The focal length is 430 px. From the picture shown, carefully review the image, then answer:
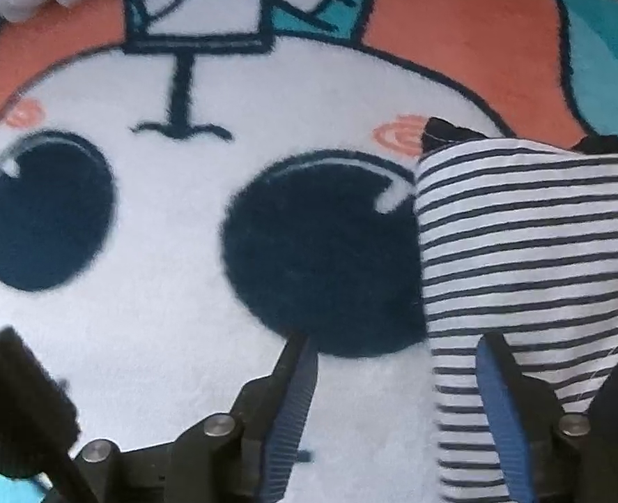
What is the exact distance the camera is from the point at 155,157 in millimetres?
198

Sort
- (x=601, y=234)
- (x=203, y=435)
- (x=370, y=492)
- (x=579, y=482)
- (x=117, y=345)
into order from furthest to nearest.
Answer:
(x=117, y=345) → (x=370, y=492) → (x=601, y=234) → (x=203, y=435) → (x=579, y=482)

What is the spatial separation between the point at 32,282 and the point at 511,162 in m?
0.216

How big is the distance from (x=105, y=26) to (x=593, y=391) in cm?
31.8

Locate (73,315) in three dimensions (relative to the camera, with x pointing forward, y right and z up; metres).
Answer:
(0.174, -0.110, -0.030)

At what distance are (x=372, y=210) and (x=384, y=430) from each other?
0.092 metres

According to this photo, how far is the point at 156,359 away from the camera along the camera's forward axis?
0.550 feet

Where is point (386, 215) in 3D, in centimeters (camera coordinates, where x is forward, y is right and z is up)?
(18.4, 3.3, 1.5)

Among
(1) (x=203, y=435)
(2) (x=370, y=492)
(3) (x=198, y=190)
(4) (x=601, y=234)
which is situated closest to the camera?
(1) (x=203, y=435)

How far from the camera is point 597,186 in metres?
0.116

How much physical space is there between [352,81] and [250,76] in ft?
0.176

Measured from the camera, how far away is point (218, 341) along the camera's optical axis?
170 mm

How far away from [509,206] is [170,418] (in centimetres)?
15.1

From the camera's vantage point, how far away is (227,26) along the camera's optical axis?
22.0cm

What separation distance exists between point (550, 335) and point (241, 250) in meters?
0.125

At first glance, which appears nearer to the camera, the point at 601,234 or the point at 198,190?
the point at 601,234

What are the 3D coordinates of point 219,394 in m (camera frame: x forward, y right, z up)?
(0.163, -0.037, -0.056)

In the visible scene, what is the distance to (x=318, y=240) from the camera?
182mm

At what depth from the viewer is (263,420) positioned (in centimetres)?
8.4

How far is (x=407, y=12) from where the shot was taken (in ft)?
0.715

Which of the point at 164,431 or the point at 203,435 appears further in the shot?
the point at 164,431

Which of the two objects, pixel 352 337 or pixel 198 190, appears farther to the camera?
pixel 198 190

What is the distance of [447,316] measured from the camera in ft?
0.440
